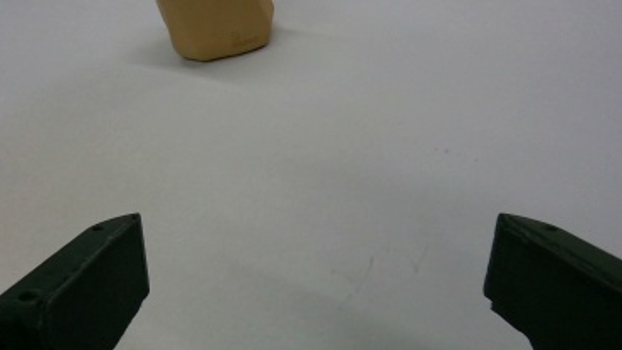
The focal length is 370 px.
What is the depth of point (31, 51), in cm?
30.8
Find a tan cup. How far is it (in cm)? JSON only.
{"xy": [219, 29], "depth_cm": 24.8}
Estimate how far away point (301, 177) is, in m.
0.19
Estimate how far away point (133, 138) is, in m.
0.22
